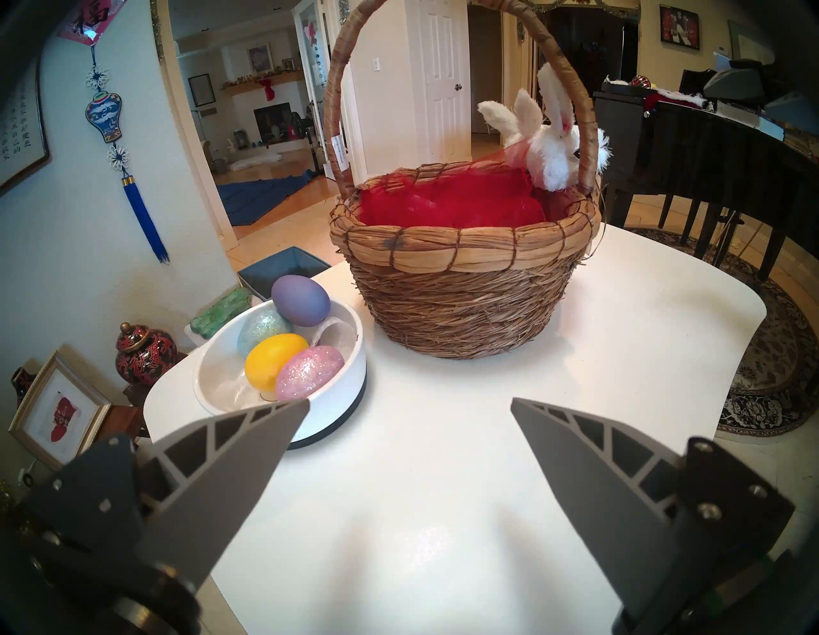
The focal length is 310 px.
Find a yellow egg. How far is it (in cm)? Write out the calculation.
Position in the image: (274, 351)
Edge pixels: (251, 384), (292, 333)
Span in pixels = √((292 - 251)² + (384 - 333)²) = 65 px
Real span ≈ 5.0 cm
Depth = focal length · real span / span in pixels = 310 · 5.0 / 65 = 23.8 cm
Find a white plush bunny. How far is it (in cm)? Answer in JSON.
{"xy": [552, 162], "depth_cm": 25.4}
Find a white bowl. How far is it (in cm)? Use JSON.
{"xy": [223, 391], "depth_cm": 24.5}
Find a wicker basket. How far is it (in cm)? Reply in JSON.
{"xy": [462, 294], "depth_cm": 22.5}
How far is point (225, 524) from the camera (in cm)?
6.5
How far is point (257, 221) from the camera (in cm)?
295.5
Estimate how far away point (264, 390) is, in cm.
23.4
